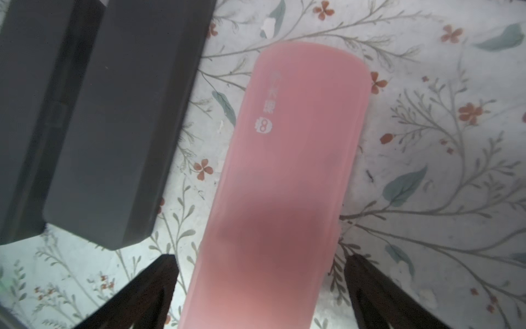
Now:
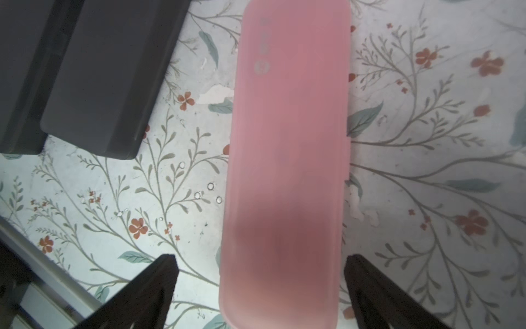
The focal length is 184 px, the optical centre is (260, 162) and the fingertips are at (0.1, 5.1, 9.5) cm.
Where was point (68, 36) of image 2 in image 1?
[68, 105]
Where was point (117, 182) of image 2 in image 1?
[131, 265]
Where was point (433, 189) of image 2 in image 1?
[496, 264]
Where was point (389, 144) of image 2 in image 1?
[439, 213]
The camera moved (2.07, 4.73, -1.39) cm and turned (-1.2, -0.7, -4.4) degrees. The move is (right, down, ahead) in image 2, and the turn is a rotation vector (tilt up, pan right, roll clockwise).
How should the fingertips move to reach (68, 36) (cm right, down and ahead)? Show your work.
In image 1: (68, 105)
Lens distortion: small, but non-square pixels can throw off triangulation
Depth ≈ 16.6 cm
Right of the camera ≈ -17.4 cm
Down from the camera ≈ -10.6 cm
From the fingertips = (right, down, depth) - fingertips = (-17.4, -10.6, 16.6) - (0.1, 5.1, 9.5) = (-17.5, -15.7, 7.1) cm
Is that point where the fingertips would close? no
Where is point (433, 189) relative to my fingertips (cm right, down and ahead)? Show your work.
In image 1: (496, 264)
Lens distortion: small
Without the rotation = (496, 264) rotated by (1.2, 0.7, 4.4) degrees = (491, 278)
Parallax in y = 278 - 189 = 89 px
Pixels from centre = 278 - 162 = 116 px
Depth = (focal length · move down - pixels from centre · move ahead) / parallax = (184 · 4.73 - 116 · (-1.39)) / 89 = (870.32 - (-161.24)) / 89 = 1031.56 / 89 = 11.6 cm
Right of the camera = (x - centre x) · depth / focal length = (433 - 260) · 11.6 / 184 = 10.9 cm
Down from the camera = (y - centre y) · depth / focal length = (189 - 162) · 11.6 / 184 = 1.7 cm
From the fingertips = (right, down, depth) - fingertips = (10.9, 1.7, 11.6) - (0.1, 5.1, 9.5) = (10.8, -3.4, 2.1) cm
Is that point where the fingertips would close? no
